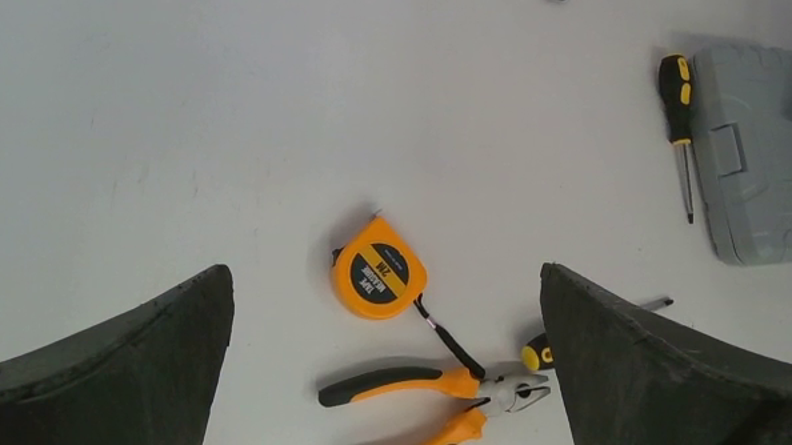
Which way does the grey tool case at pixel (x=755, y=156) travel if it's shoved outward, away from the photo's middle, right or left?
Right.
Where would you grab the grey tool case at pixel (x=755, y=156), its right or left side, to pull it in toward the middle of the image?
Left.
